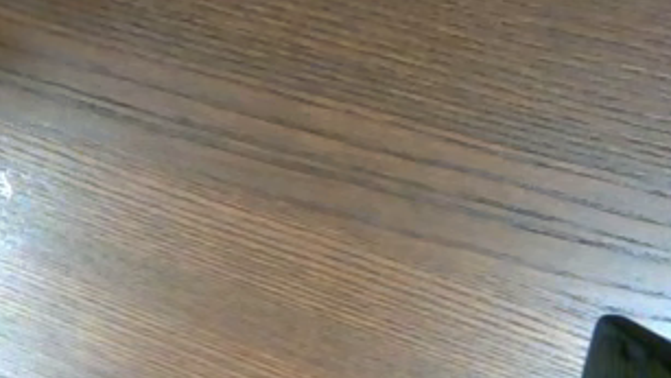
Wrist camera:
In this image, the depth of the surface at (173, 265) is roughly 20.7 cm.
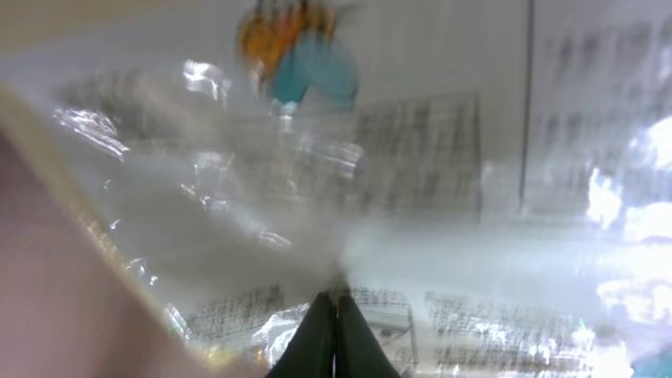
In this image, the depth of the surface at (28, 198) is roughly 13.5 cm.
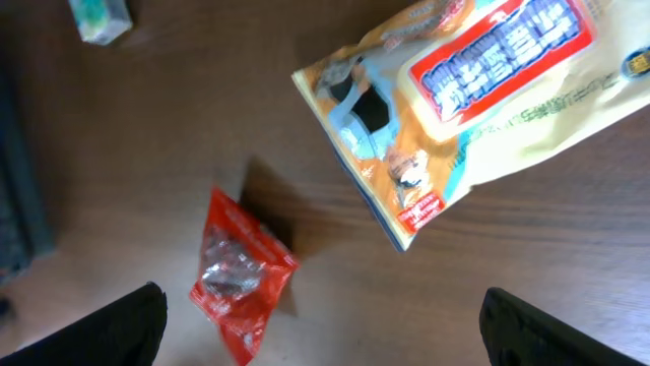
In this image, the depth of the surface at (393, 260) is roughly 26.4 cm.
